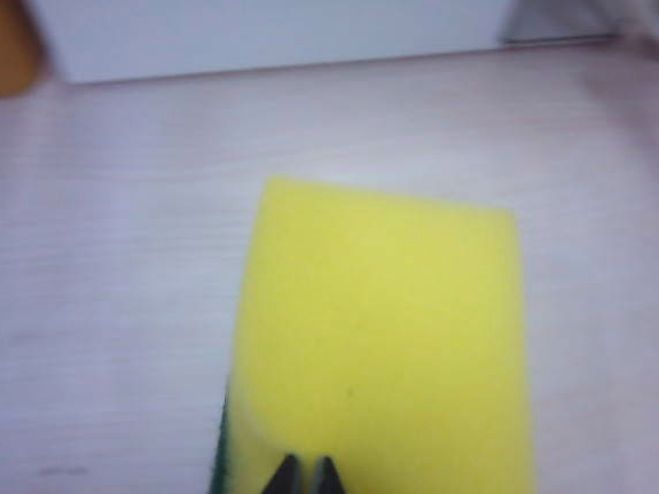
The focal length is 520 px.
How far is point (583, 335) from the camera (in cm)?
15.1
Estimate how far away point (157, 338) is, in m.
0.139
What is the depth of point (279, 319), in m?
0.143
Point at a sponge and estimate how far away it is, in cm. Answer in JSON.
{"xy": [378, 358], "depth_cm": 13.8}
